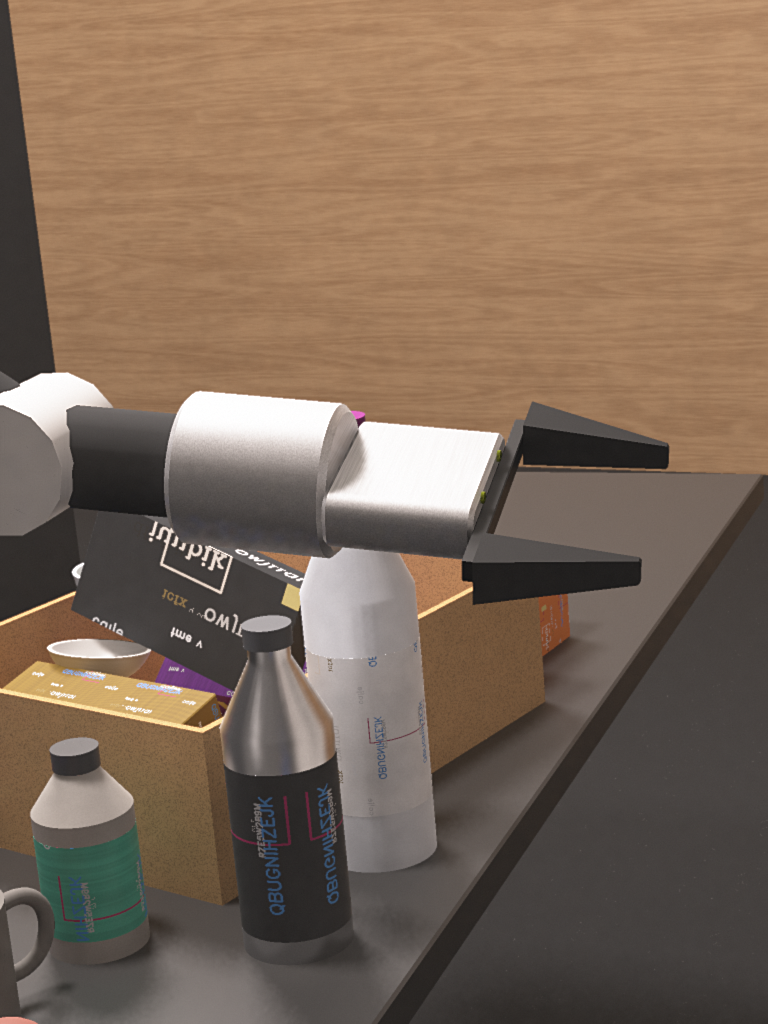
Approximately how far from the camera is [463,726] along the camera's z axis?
153.8cm

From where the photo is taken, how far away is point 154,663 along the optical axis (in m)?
1.692

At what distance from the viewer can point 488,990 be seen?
8.435ft

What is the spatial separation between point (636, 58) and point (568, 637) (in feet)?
10.489

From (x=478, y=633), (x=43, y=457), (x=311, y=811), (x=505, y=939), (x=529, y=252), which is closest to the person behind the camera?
(x=43, y=457)

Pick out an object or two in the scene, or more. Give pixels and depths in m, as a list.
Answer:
- bowl (100, 655): 1.545 m

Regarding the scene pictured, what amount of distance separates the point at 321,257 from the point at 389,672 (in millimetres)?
3982

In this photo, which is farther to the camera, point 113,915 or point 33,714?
point 33,714

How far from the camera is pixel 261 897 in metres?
1.230

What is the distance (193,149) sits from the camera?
5.303 m

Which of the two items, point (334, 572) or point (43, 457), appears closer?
point (43, 457)

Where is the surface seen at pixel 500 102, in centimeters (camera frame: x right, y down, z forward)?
(27.9, -98.1, 490.1)

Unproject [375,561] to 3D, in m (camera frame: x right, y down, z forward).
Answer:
(-0.005, 0.032, 1.311)

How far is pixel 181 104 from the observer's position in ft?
17.330

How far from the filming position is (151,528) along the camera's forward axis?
4.939ft

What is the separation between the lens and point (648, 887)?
281.1cm

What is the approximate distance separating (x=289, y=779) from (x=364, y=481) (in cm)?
42.0

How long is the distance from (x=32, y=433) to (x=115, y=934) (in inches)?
20.06
